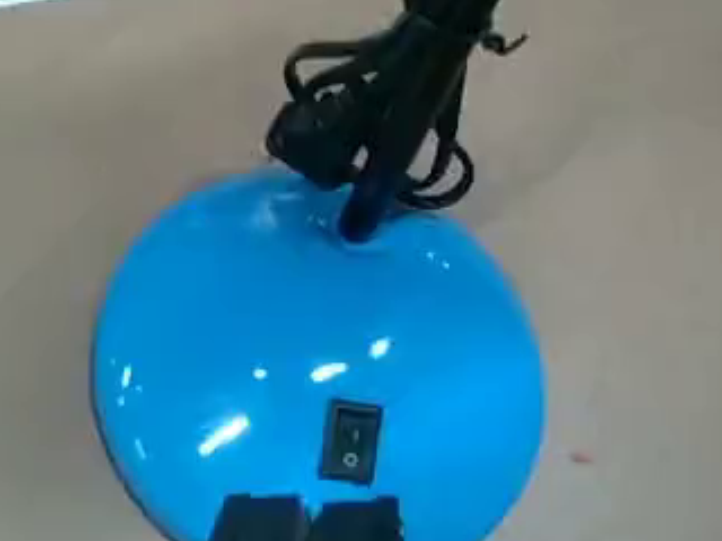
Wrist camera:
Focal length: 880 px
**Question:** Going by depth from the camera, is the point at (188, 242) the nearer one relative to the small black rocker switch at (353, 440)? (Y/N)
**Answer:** N

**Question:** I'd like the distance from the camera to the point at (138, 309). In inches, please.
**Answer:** approximately 10.1 in

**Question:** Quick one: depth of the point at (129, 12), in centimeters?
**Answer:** approximately 32.5 cm

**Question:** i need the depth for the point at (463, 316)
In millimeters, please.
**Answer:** approximately 286 mm

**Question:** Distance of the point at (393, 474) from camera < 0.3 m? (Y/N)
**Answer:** Y

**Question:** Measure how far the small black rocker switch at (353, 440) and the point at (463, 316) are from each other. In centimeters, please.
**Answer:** approximately 7.5 cm

